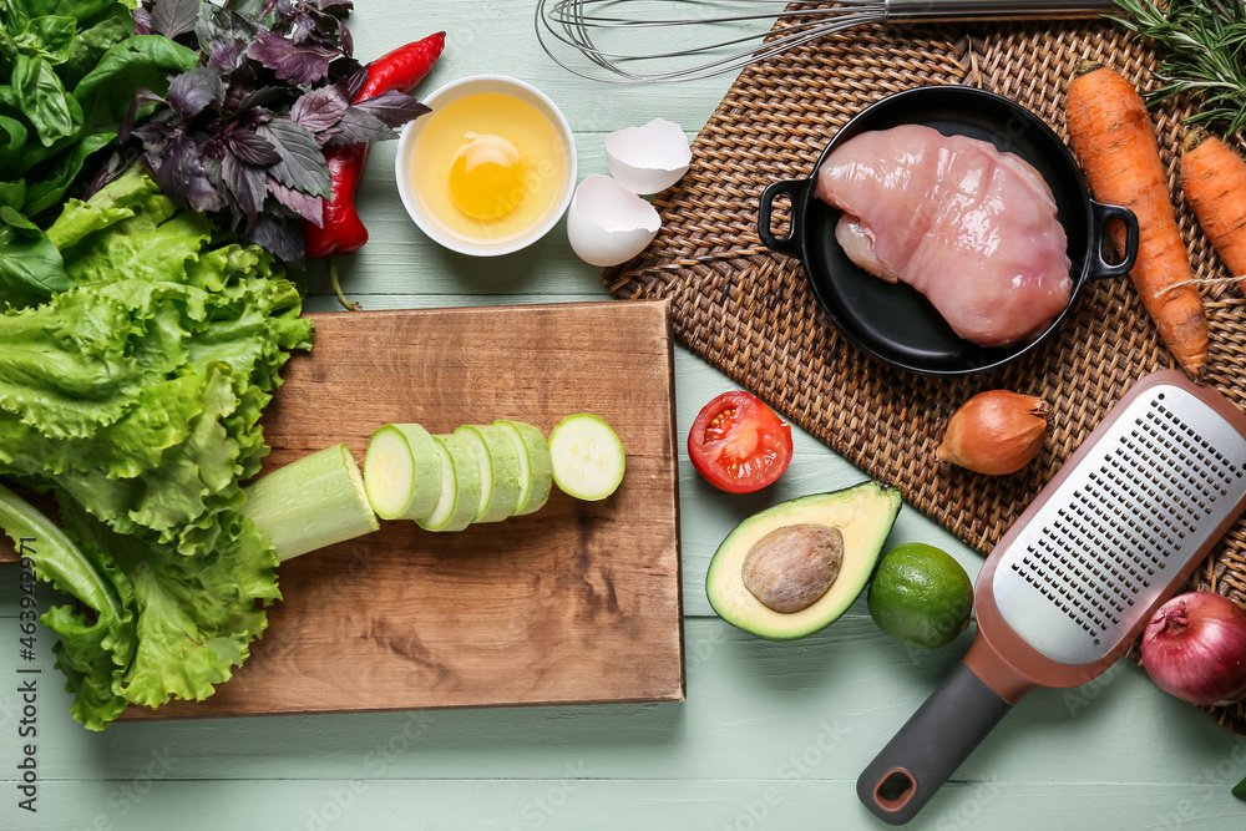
- If I'm looking through this camera, how far away is the black cast iron pan near column 903, row 307, in centimetres?
- The black cast iron pan near column 903, row 307 lies at roughly 57.9 cm from the camera.
- If I'm looking through this camera, how far away is the orange carrot near column 1150, row 201, in centimetres?
- The orange carrot near column 1150, row 201 lies at roughly 56.3 cm from the camera.
- If I'm looking through this camera, how far away is the red chili pepper near column 355, row 156, in centimetres?
- The red chili pepper near column 355, row 156 lies at roughly 56.6 cm from the camera.
